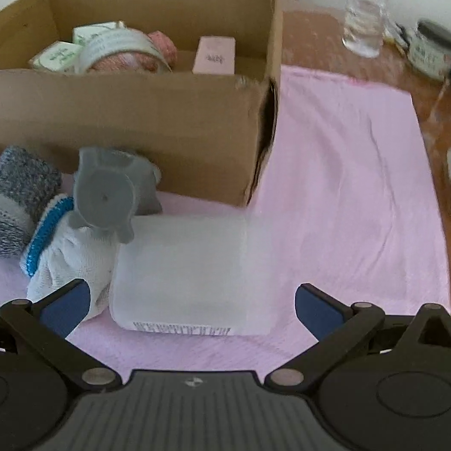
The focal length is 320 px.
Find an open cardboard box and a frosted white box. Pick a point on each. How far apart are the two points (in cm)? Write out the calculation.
Open cardboard box: pixel (119, 122), depth ~ 17.3 cm
Frosted white box: pixel (192, 272), depth ~ 15.3 cm
Offset across the image ~ 9.0 cm
Depth offset = 17.3 - 15.3 = 2.0 cm
Distance = sqrt(offset across the image**2 + depth offset**2) = sqrt(9.0**2 + 2.0**2) = 9.2 cm
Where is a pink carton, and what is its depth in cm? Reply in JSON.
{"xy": [215, 56], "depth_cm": 28.6}
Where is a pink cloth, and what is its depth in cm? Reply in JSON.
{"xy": [333, 174], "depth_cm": 23.6}
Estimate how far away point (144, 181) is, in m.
0.157
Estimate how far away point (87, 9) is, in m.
0.317
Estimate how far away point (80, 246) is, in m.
0.165
